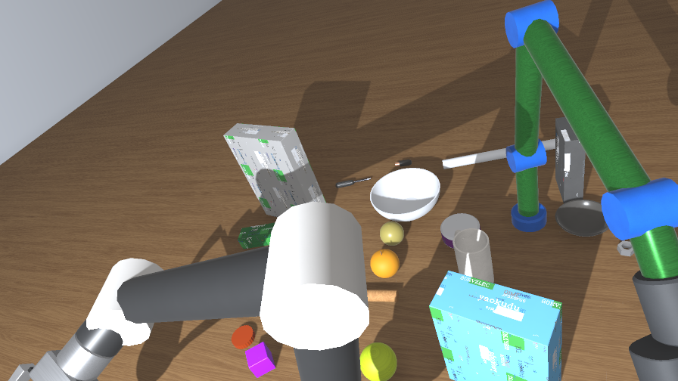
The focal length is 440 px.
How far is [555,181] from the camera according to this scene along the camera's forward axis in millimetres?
1035

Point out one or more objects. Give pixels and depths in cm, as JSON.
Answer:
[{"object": "cap", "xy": [243, 337], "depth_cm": 94.2}, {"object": "box", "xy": [569, 162], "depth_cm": 90.4}, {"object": "bowl", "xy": [581, 218], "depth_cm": 92.8}]

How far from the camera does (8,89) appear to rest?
232.6 centimetres

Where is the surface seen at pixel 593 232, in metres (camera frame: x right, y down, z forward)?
(0.515, 0.085, 0.891)

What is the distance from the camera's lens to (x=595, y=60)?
54.25 inches

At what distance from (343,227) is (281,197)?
2.674 feet

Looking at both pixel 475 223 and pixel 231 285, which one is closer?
pixel 231 285

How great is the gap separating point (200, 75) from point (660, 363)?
7.930 feet

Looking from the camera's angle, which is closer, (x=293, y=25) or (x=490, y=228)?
(x=490, y=228)

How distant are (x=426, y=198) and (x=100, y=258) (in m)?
1.006

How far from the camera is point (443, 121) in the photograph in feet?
4.491

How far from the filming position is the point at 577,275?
834 mm

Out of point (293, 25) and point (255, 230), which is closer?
point (255, 230)

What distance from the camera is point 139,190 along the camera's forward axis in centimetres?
162.0

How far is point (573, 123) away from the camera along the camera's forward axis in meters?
0.541

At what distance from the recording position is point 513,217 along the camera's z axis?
949 millimetres

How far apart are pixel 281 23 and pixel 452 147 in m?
1.887

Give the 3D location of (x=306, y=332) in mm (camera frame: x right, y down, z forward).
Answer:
(-25, 110, 340)
